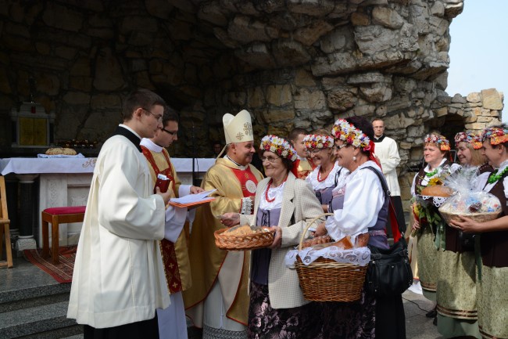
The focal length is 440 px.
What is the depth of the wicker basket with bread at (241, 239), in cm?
277.0
